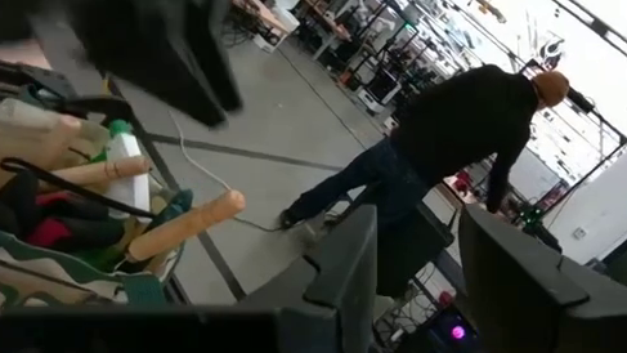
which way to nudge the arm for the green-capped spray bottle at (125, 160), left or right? Left.
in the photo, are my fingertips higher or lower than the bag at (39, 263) Higher.
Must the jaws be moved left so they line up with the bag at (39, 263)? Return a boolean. True
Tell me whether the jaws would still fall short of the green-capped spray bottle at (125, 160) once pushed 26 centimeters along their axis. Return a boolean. False
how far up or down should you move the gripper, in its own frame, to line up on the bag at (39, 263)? Down 10.6 centimeters.
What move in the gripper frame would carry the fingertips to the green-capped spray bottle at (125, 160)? Left 20.7 centimeters, down 6.6 centimeters and forward 20.2 centimeters.
